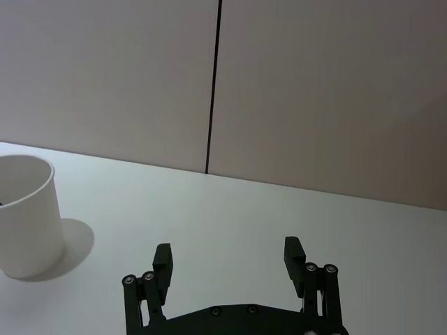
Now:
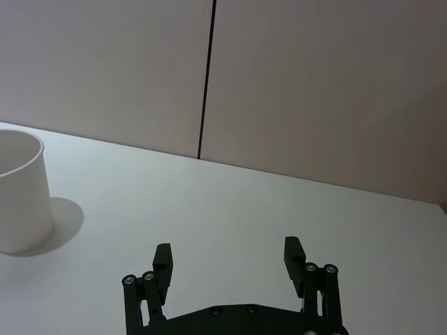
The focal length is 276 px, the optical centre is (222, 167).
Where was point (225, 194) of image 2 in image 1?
[235, 209]
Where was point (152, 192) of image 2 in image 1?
[161, 209]
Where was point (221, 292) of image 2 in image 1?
hidden
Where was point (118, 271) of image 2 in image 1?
hidden
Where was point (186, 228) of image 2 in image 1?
[197, 246]
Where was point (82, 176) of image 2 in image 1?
[91, 196]
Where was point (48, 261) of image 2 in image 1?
[60, 285]
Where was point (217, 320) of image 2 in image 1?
on the gripper
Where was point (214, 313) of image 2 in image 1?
on the gripper
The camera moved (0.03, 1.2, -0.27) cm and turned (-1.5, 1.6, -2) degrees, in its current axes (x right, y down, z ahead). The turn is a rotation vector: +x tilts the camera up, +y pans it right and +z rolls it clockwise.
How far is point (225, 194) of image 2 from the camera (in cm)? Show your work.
Same point in image 1: (235, 209)
Lens distortion: small
Without the rotation = (235, 209) rotated by (1.5, -1.6, 2) degrees = (226, 202)
Disparity in y = 202 - 194 = 8 px, too small to triangulate
Depth ≈ 42.8 cm
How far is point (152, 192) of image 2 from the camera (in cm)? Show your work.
Same point in image 1: (161, 209)
Lens distortion: small
Without the rotation = (161, 209) rotated by (1.5, -1.6, 2) degrees = (152, 200)
Disparity in y = 200 - 192 = 8 px, too small to triangulate
Depth ≈ 40.8 cm
